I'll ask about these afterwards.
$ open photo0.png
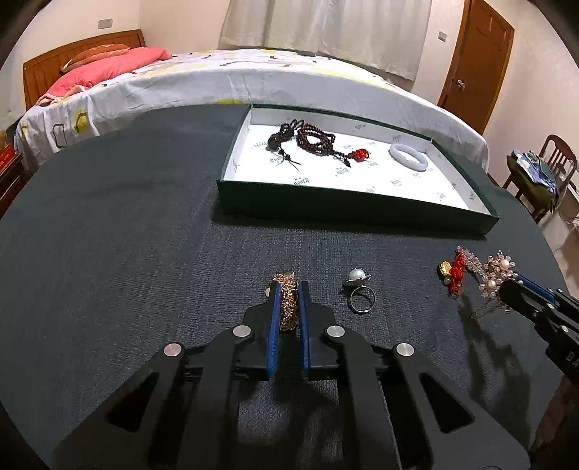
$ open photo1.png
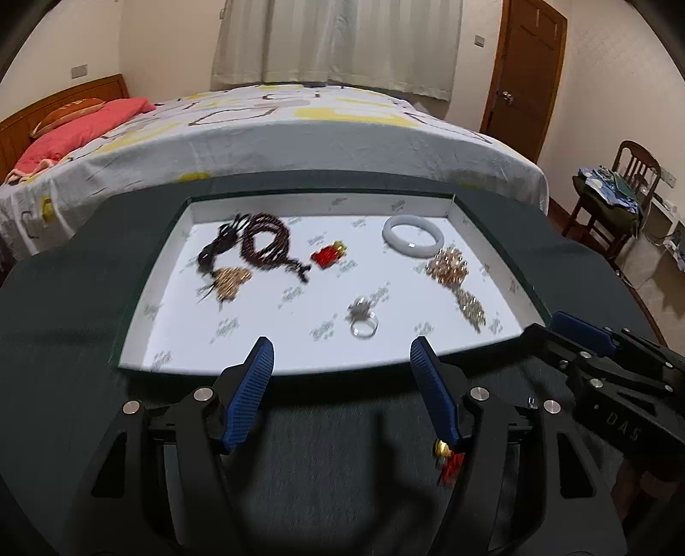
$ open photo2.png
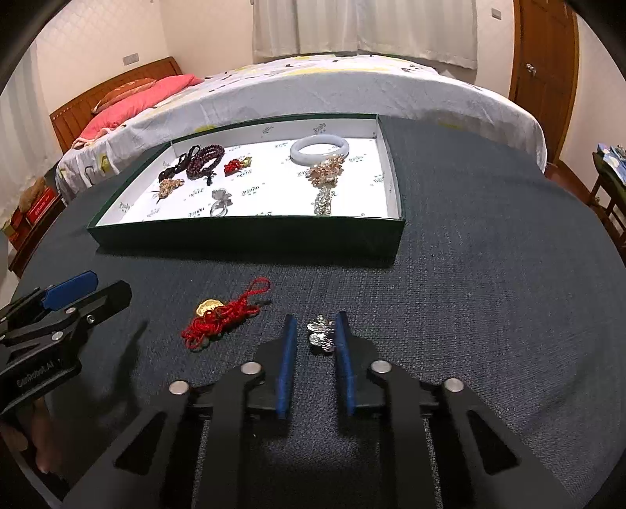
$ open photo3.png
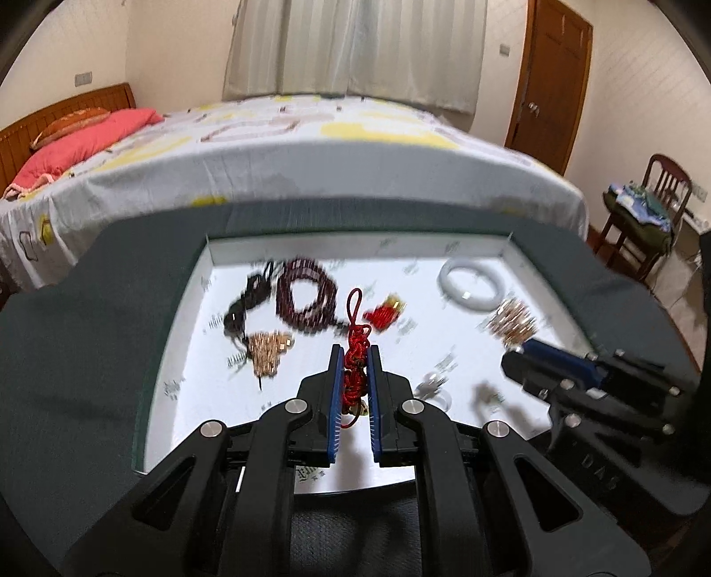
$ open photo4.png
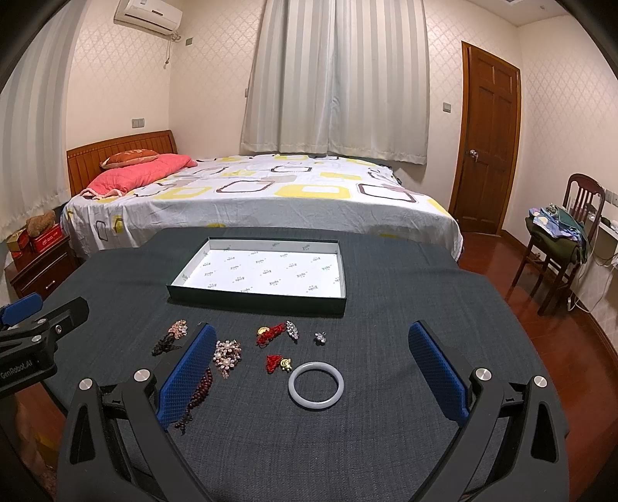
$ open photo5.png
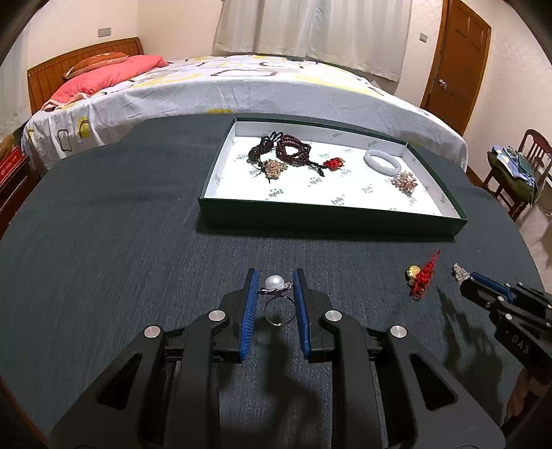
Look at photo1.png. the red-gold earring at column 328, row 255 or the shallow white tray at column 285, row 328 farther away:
The red-gold earring
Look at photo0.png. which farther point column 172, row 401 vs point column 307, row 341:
Point column 307, row 341
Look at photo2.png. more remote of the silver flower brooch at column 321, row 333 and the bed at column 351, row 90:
The bed
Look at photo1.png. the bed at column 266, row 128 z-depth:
411mm
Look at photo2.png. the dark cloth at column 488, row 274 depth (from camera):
139mm
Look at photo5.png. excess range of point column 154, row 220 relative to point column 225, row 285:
36mm
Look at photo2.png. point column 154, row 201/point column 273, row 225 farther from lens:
Point column 154, row 201
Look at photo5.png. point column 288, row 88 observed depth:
462mm
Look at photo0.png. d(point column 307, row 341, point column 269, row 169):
190mm
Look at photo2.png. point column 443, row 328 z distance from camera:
122mm
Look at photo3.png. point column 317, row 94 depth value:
1369mm
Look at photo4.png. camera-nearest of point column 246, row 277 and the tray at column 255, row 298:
The tray at column 255, row 298
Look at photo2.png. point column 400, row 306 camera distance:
134mm
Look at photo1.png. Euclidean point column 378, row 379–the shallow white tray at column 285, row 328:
75mm
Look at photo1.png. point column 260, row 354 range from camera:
102mm
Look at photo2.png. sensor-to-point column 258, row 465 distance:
84mm
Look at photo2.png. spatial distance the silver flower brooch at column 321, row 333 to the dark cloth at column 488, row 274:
125mm
